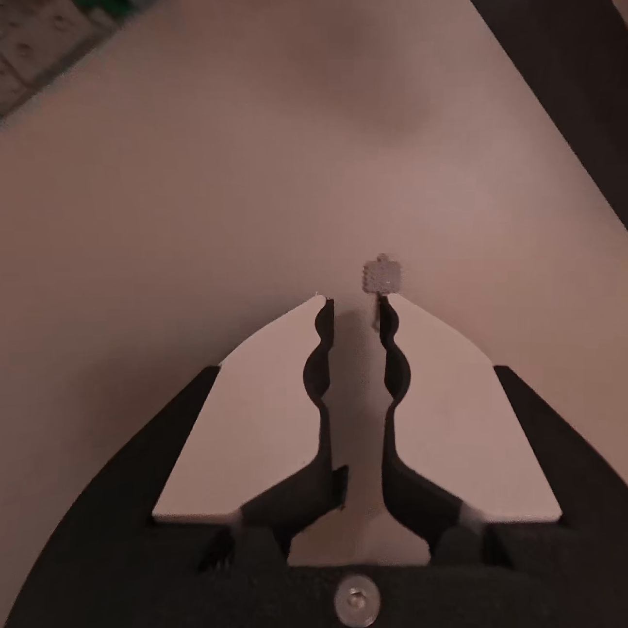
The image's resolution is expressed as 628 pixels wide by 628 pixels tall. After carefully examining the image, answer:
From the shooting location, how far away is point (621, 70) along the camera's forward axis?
0.512ft

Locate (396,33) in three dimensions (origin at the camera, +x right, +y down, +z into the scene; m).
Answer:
(0.035, -0.114, 0.159)

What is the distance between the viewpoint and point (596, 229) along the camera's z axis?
0.534 feet

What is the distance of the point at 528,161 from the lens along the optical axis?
16.1 cm

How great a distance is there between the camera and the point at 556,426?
7.3 cm

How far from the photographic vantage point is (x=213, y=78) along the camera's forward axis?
16.4cm

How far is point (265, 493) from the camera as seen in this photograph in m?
0.07

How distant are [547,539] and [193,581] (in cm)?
5.1

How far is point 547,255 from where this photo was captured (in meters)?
0.17

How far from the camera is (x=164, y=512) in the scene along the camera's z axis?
2.58 inches

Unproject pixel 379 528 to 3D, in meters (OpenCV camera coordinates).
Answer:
(0.032, 0.102, 0.180)

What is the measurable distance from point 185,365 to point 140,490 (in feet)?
0.36

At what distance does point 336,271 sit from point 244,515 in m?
0.12

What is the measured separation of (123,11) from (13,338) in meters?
0.14

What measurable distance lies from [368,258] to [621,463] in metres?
0.16

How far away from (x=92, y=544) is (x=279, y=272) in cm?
12.2

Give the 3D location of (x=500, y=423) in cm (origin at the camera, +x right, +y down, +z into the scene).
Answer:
(3.8, 2.2, 7.5)

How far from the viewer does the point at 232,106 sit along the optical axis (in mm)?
165
